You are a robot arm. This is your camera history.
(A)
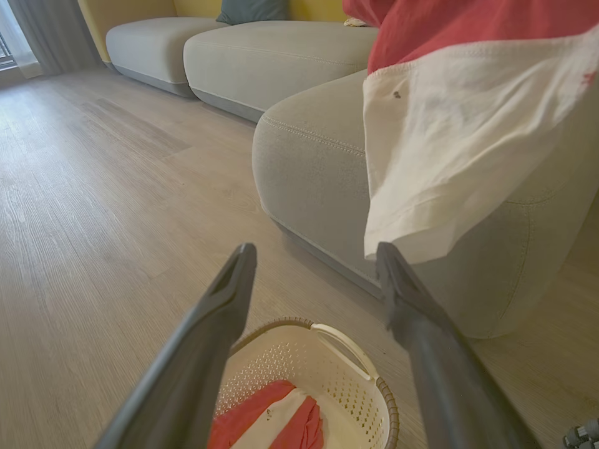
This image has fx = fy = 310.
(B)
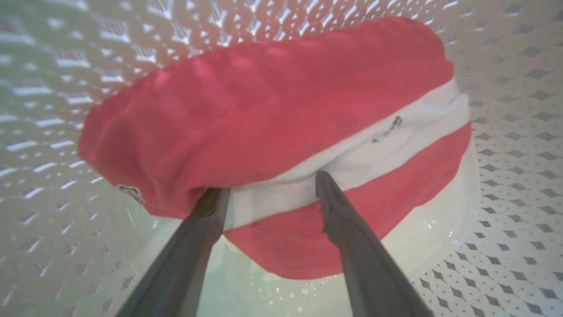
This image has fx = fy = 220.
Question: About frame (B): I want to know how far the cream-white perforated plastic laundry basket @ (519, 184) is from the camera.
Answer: about 0.13 meters

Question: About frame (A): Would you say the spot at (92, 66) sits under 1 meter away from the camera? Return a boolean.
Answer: false

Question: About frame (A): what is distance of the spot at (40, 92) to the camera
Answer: about 2.26 meters

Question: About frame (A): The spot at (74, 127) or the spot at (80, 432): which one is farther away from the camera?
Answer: the spot at (74, 127)

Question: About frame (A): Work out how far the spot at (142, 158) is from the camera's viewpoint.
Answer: about 1.26 meters

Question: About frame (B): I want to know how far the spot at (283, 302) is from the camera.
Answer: about 0.17 meters

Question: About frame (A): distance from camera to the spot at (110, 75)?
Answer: about 2.49 meters

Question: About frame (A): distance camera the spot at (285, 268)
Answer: about 0.73 meters

